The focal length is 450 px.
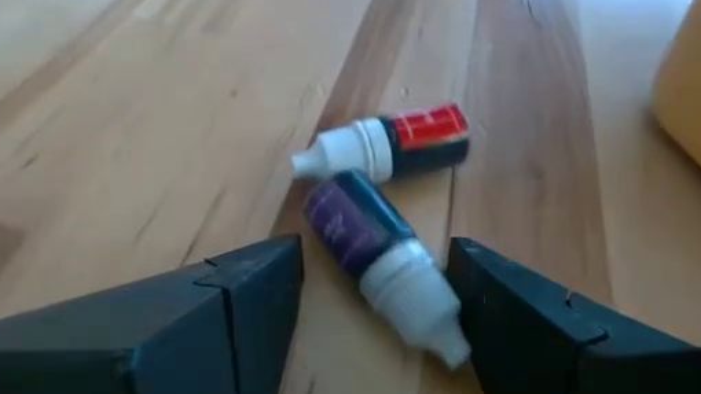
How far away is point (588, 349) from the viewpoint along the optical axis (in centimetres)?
5.8

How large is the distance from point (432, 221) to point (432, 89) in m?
0.054

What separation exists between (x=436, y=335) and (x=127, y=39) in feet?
0.477

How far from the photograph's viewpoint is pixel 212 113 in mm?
140

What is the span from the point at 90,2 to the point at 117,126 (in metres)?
0.071

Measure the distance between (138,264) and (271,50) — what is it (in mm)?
90

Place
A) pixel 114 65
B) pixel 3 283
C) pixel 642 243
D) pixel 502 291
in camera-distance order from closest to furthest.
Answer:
pixel 502 291, pixel 3 283, pixel 642 243, pixel 114 65

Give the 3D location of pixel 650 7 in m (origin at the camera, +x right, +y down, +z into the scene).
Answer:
(0.134, -0.085, 0.197)

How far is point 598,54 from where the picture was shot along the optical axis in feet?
0.572

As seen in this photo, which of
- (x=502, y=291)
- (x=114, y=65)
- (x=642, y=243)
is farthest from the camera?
(x=114, y=65)

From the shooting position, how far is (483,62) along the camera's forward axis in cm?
16.5

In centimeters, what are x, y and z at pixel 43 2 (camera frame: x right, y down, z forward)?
(-11.9, -7.6, 16.4)

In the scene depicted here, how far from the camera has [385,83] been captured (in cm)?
15.5

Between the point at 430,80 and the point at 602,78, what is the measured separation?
0.217 feet

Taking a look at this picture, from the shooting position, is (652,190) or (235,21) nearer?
(652,190)

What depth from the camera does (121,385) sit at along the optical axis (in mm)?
35

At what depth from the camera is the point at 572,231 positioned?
0.417ft

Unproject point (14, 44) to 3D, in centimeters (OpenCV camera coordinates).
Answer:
(-11.9, -5.4, 15.0)

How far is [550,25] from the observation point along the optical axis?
0.183m

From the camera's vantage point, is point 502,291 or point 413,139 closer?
point 502,291

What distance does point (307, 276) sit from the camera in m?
0.113

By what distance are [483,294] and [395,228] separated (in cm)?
2.5
